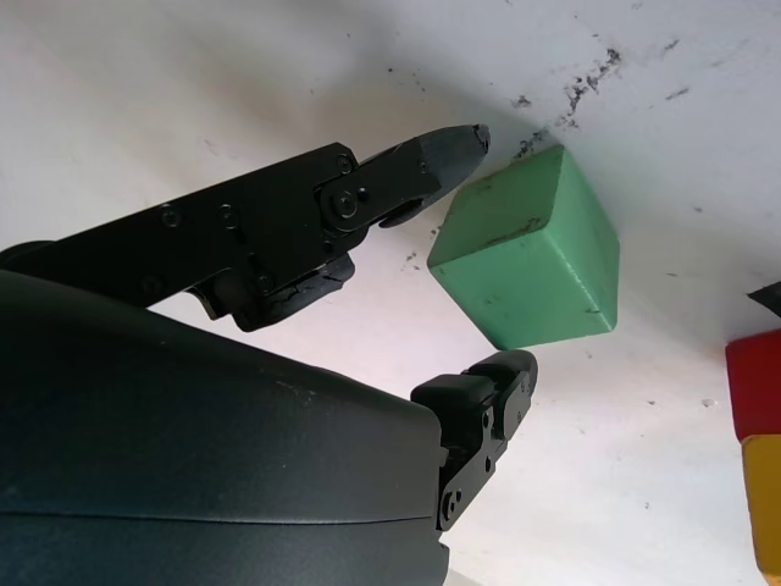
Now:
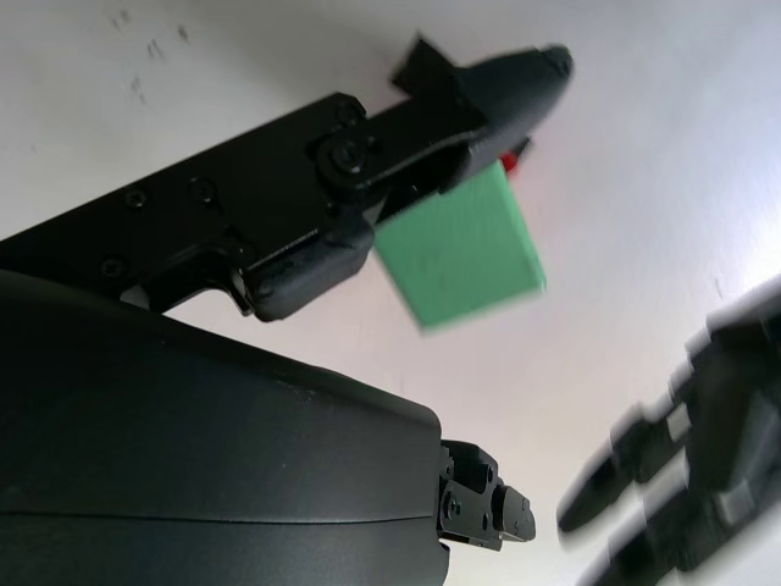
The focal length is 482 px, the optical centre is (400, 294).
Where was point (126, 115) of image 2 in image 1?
[390, 272]
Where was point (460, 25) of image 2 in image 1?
out of view
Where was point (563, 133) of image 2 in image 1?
out of view
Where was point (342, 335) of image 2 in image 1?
[587, 462]
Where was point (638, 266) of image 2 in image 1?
out of view
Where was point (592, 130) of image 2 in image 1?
out of view
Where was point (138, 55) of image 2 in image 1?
[412, 228]
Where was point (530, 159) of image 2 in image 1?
out of view
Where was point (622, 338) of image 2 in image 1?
out of view
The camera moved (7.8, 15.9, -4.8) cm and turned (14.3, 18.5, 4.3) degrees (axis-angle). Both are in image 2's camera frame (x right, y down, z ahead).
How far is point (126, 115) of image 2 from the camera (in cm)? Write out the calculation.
Same point in image 1: (390, 272)
Lens distortion: small
Without the rotation = (390, 272) rotated by (-14.3, -18.5, -4.3) degrees = (228, 404)
Shift in y = 404 - 115 = 289 px
Pixels from centre = 404 - 294 = 110 px
Depth = (focal length * move down - pixels from centre * move ahead) / shift = (482 * 15.9 - 110 * (-4.8)) / 289 = (7663.8 - (-528)) / 289 = 8191.8 / 289 = 28.3 cm
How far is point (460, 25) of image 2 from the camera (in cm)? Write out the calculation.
Same point in image 1: out of view, so can't triangulate
Depth: about 24.5 cm
